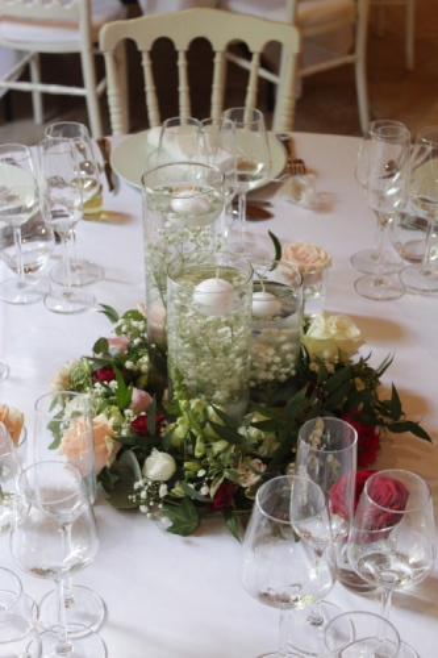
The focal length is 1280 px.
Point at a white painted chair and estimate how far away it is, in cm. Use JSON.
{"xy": [217, 40], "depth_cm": 234.2}
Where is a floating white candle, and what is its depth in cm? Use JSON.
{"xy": [190, 203], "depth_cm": 145.9}
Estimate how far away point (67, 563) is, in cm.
117.5
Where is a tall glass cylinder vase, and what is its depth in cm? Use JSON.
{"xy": [176, 236], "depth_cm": 144.3}
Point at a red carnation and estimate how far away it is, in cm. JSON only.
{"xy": [365, 441], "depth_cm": 141.3}
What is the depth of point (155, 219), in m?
1.45
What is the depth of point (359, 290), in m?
1.78
